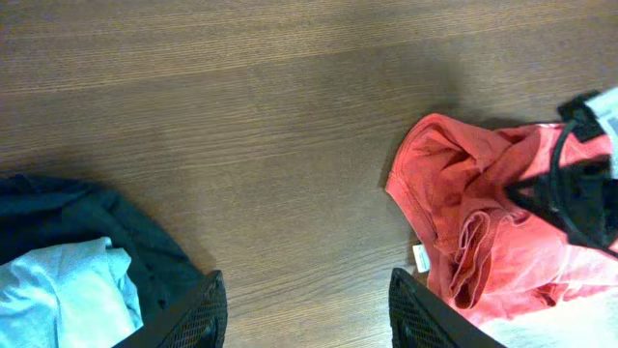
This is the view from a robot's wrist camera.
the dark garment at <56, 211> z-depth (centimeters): 27
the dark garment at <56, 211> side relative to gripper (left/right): left
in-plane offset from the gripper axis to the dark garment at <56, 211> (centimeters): 22 left, 8 down
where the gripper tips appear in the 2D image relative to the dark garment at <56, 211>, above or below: below
